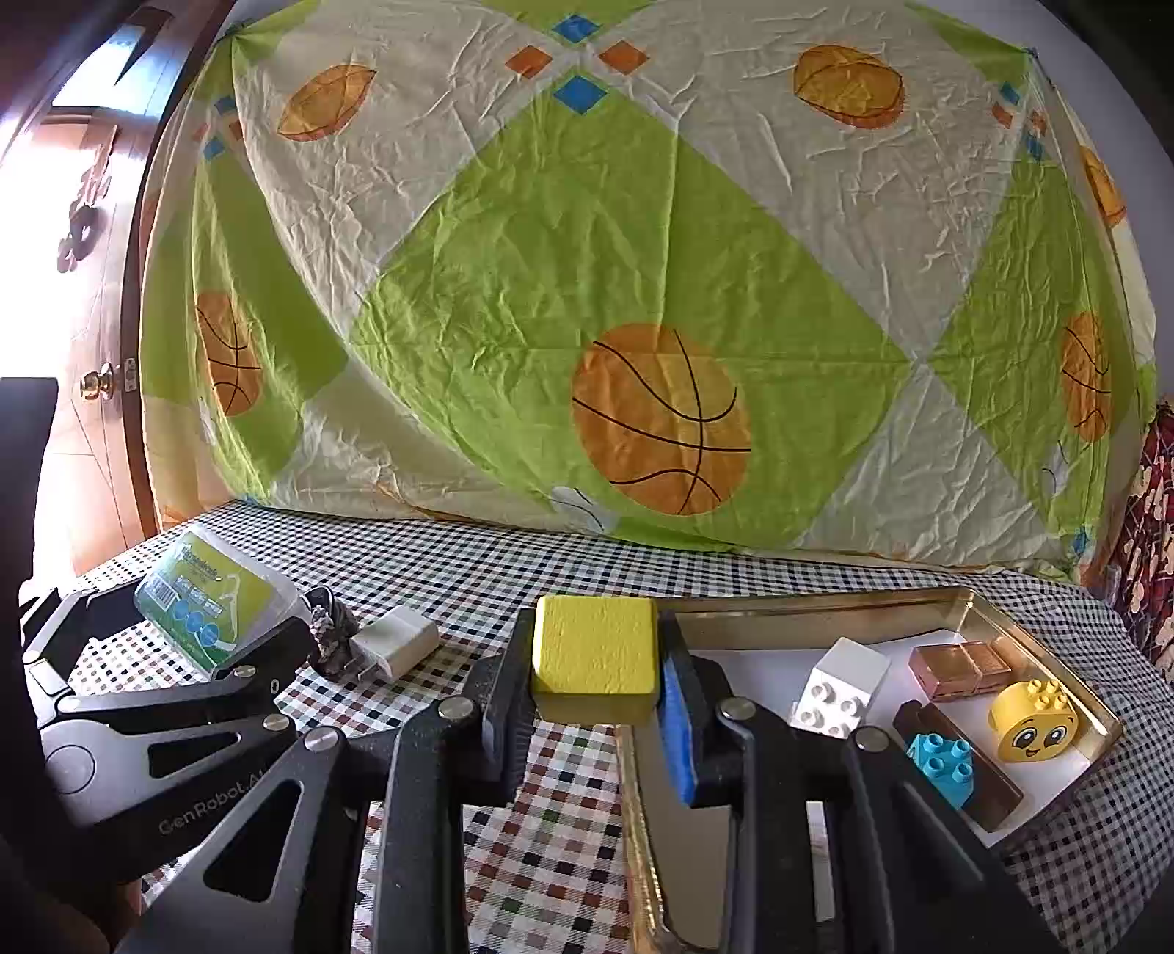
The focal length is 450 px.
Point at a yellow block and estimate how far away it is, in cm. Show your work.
Pixel: (596, 667)
Edges: (532, 660), (657, 660)
Size in the image = 657 - 532 = 125 px
True size ~ 2.8 cm
Depth = focal length * true size / size in the image = 450 * 2.8 / 125 = 10.1 cm
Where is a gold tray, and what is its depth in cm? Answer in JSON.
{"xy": [890, 614], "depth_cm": 26.6}
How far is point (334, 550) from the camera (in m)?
0.396
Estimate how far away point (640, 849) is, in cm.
11.0
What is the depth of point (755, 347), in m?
0.342
